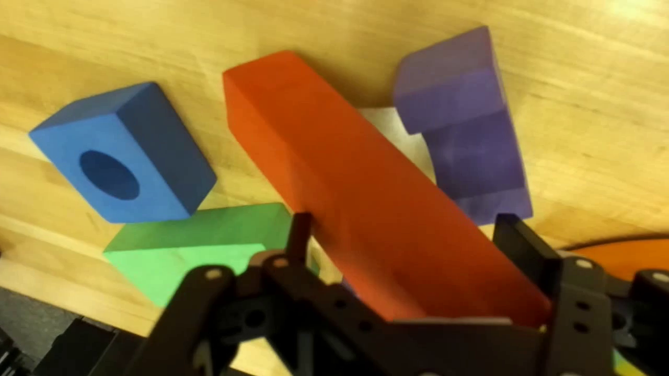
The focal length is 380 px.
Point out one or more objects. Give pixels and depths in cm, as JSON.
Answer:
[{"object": "green block", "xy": [204, 238], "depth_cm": 26.3}, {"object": "purple arch block", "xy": [470, 104], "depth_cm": 14.0}, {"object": "long red block", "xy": [335, 156], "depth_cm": 14.2}]

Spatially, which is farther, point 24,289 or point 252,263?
point 24,289

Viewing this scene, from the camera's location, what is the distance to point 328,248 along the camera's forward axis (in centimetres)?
15.1

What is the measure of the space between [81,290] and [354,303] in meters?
0.485

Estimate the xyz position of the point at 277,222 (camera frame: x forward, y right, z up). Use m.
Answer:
(0.249, -0.037, -0.022)

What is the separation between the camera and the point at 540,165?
0.196m

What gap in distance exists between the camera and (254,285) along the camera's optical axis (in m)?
0.113

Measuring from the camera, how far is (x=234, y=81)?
16.4 cm

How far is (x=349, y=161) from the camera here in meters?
0.141

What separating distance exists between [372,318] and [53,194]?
343 mm

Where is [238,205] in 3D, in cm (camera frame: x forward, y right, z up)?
(27.5, -6.9, -1.2)

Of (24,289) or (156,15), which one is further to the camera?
(24,289)

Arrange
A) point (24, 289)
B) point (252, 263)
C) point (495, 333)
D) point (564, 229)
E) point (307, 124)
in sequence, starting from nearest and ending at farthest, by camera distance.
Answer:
point (495, 333) < point (252, 263) < point (307, 124) < point (564, 229) < point (24, 289)

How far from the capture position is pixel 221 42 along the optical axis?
0.191 meters

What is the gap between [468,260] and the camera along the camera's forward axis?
0.396 ft

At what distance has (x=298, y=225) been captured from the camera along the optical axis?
141mm

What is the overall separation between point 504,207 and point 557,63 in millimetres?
64

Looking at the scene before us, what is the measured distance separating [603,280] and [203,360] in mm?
110
